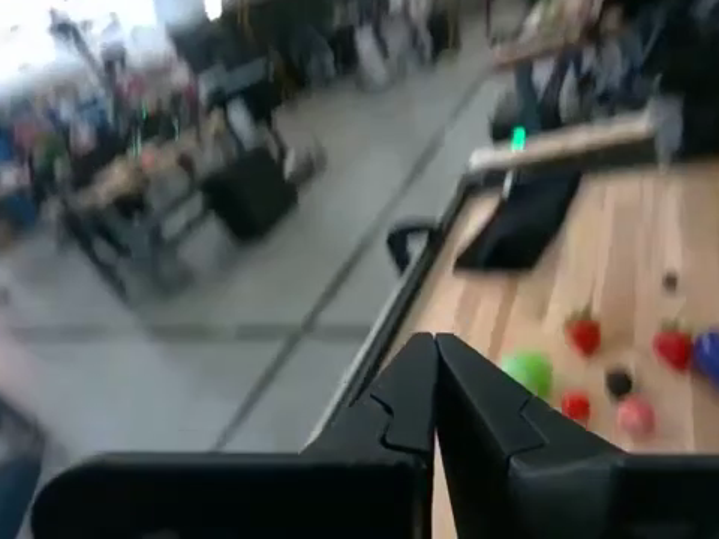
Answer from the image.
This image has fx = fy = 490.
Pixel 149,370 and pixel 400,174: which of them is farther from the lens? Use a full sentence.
Of pixel 149,370 and pixel 400,174, the one farther from the camera is pixel 400,174.

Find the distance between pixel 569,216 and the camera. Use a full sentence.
Pixel 569,216 appears at a camera distance of 0.66 m.

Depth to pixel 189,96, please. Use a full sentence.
Measured from the camera, pixel 189,96 is 4.20 m away.

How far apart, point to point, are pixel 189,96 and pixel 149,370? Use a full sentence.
Taking depth into account, pixel 189,96 and pixel 149,370 are 2.46 m apart.

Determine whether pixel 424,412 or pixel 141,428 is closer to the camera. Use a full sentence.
Between pixel 424,412 and pixel 141,428, the one closer to the camera is pixel 424,412.

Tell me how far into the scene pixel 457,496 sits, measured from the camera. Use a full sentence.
The camera is separated from pixel 457,496 by 0.08 m.

